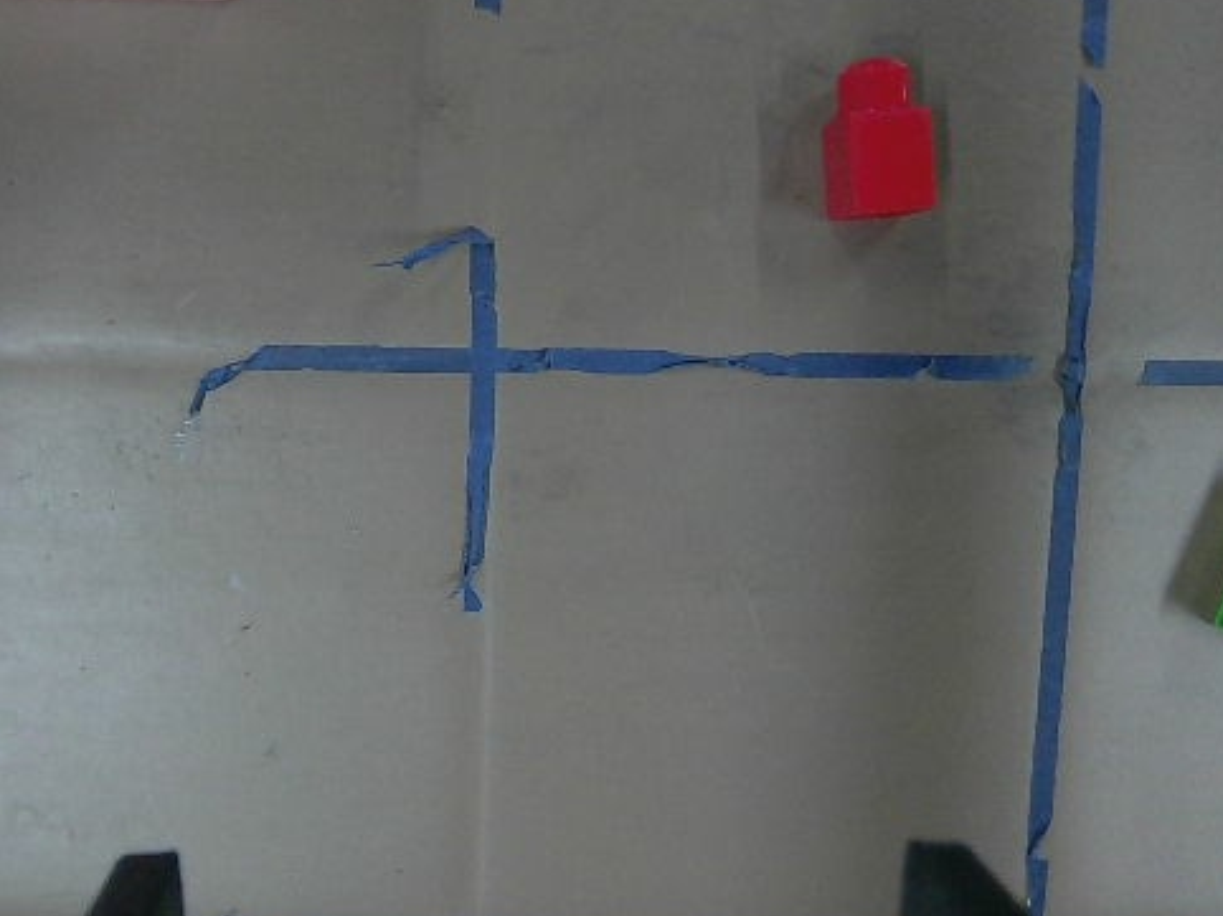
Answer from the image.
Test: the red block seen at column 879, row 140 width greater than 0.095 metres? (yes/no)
No
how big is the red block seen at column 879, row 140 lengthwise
About 0.060 metres
